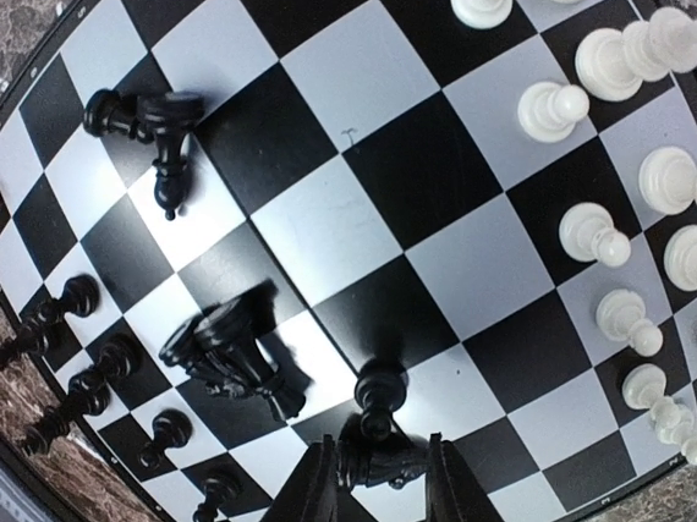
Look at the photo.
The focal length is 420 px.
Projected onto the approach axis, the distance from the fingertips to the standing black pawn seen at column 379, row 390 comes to 1 inch.
